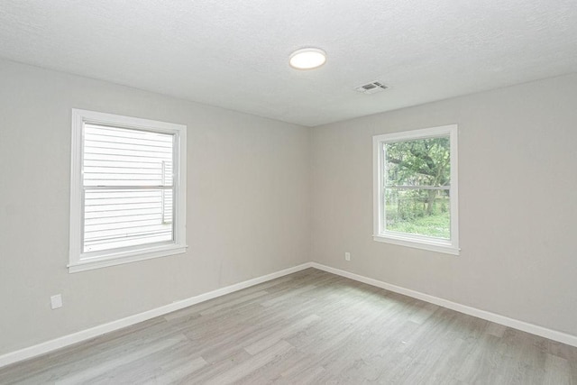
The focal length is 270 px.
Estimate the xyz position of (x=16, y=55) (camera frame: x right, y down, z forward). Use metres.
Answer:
(-2.21, -1.11, 2.20)

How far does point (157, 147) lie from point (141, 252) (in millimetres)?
1217

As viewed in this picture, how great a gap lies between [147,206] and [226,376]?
6.62ft

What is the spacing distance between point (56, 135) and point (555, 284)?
4.92m

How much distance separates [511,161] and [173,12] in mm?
3352

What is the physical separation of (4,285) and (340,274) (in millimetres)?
3955

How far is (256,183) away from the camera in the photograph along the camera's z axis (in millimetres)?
4121

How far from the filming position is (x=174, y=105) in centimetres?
324

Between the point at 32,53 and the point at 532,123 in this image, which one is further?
the point at 532,123

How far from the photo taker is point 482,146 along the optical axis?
3.02m

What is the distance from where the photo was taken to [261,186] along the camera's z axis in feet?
13.7

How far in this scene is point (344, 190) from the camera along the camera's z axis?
441 centimetres

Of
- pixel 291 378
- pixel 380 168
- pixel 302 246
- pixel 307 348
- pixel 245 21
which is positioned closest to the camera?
pixel 245 21

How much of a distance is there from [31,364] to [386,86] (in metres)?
4.11

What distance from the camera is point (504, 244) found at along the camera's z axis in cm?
289

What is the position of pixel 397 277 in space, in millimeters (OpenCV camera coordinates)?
(1514, 1181, 3781)

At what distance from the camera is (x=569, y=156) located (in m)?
2.53

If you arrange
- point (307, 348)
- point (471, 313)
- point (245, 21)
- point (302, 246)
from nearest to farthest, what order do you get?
point (245, 21), point (307, 348), point (471, 313), point (302, 246)

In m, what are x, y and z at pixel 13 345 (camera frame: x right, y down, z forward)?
(-2.33, 1.30, 2.30)

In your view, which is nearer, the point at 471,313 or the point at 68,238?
the point at 68,238

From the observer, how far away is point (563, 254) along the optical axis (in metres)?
2.57

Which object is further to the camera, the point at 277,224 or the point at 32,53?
the point at 277,224

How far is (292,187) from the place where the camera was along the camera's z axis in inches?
184
